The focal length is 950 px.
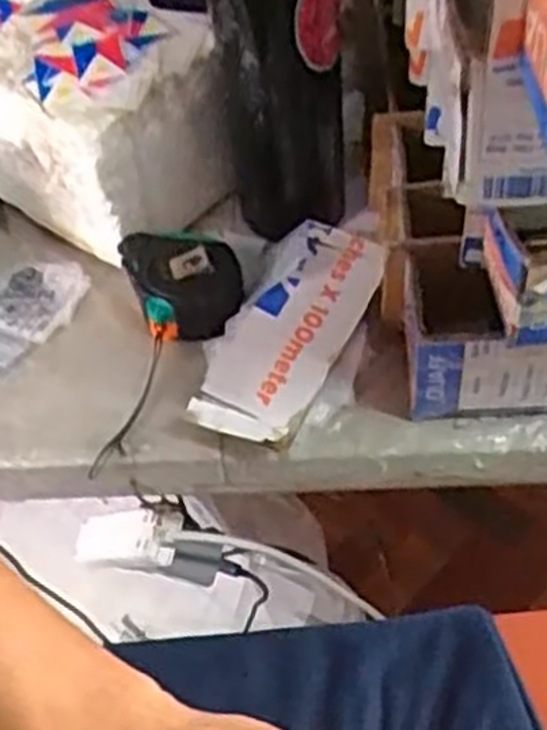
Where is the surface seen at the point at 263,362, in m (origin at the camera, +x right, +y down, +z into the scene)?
(-0.005, 0.000, 0.634)

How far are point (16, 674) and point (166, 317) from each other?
1.225 ft

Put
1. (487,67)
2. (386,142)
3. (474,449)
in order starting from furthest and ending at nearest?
1. (386,142)
2. (474,449)
3. (487,67)

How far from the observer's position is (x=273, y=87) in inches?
26.67

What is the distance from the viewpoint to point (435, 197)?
63.9 centimetres

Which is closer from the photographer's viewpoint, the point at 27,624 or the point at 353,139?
the point at 27,624

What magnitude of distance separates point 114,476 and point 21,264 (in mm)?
202

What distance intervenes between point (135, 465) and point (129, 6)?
12.66 inches

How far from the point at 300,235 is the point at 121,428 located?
0.185m

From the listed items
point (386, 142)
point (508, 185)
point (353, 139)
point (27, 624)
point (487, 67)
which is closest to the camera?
point (27, 624)

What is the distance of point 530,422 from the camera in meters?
0.606

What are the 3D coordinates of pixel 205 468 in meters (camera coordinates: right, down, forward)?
(-0.043, 0.067, 0.617)

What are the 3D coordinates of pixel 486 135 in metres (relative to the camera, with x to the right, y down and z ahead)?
(0.102, -0.107, 0.469)

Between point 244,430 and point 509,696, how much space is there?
28.3 cm

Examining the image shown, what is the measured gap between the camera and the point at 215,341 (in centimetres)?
65.5

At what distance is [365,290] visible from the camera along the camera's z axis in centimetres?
64.8

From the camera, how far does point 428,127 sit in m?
0.651

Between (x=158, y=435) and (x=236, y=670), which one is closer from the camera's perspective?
(x=236, y=670)

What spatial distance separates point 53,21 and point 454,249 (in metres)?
0.326

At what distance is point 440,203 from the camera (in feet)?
2.070

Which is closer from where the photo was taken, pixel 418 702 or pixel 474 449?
pixel 418 702

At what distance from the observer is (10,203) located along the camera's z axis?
77.1 cm

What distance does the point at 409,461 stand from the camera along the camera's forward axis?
605mm
